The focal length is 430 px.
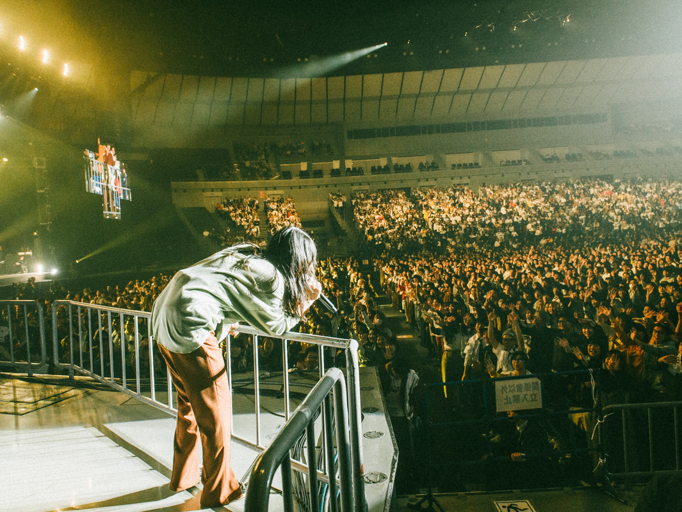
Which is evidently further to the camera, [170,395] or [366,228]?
[366,228]

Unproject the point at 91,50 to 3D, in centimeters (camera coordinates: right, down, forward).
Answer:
(-934, -770, 1595)

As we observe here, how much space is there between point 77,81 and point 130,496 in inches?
809

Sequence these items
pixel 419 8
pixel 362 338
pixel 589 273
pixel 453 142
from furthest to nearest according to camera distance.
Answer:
pixel 453 142, pixel 419 8, pixel 589 273, pixel 362 338

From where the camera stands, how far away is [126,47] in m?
16.9

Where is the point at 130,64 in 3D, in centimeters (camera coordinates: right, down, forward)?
(-943, -857, 1907)

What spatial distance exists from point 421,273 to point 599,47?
16.8 metres

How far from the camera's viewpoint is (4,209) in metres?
16.7

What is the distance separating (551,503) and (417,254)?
1431cm

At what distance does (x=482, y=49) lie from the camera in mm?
20061

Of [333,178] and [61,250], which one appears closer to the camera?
[61,250]

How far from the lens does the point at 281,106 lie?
1263 inches

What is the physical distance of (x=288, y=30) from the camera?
17359 mm

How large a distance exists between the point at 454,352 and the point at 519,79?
32694mm

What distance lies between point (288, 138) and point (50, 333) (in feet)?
91.3

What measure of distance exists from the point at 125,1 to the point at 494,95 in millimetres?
27318

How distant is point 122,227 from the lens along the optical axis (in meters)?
20.4

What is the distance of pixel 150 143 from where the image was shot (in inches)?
1159

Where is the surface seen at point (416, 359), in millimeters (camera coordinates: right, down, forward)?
(1336, 1826, 7628)

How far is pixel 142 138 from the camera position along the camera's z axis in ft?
94.6

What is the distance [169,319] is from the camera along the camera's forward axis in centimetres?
176

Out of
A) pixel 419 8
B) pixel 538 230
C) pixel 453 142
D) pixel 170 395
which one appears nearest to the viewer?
pixel 170 395

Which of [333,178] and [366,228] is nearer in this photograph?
[366,228]
